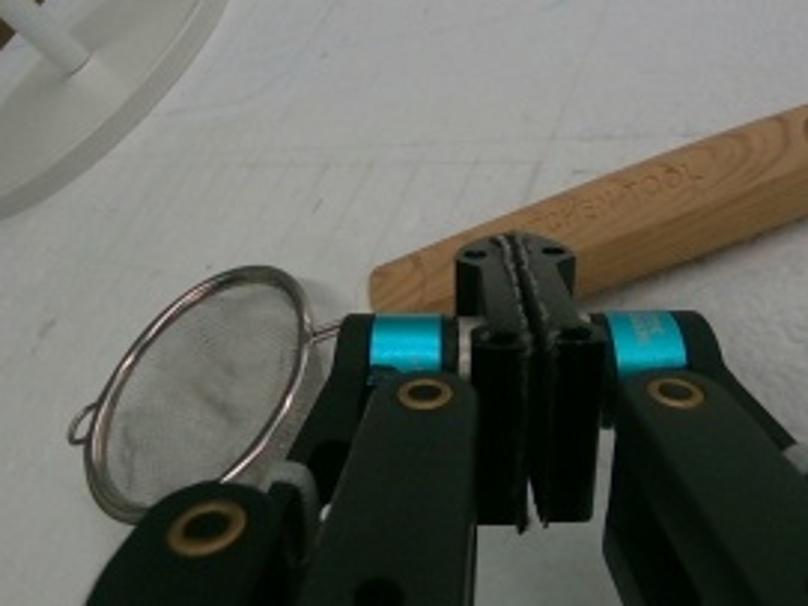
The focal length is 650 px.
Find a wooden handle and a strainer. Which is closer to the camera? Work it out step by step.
Wooden handle: at (690, 201), depth ≈ 11.8 cm
Strainer: at (216, 377), depth ≈ 18.1 cm
Compare the depths: 11.8 < 18.1
Closer to the camera: wooden handle
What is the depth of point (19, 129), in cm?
37.1
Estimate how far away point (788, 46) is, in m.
0.145
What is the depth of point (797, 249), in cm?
11.9
